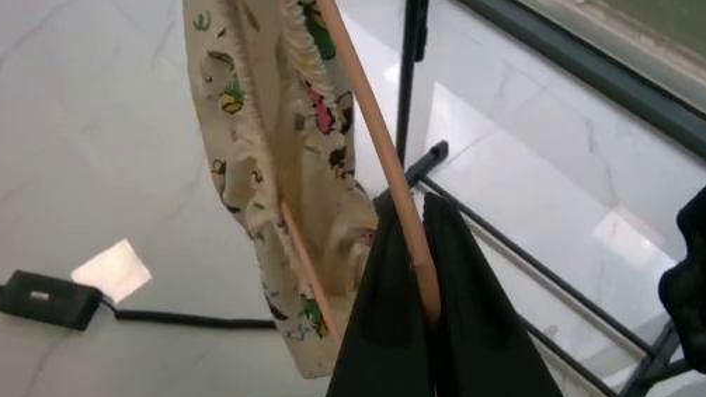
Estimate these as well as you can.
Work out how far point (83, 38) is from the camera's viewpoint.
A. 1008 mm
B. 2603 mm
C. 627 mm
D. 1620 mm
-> D
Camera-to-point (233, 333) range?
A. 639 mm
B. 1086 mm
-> B
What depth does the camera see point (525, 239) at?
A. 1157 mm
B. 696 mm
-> A
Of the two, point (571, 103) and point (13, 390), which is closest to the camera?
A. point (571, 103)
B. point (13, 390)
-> B
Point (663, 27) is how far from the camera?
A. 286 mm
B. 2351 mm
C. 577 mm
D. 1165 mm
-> D
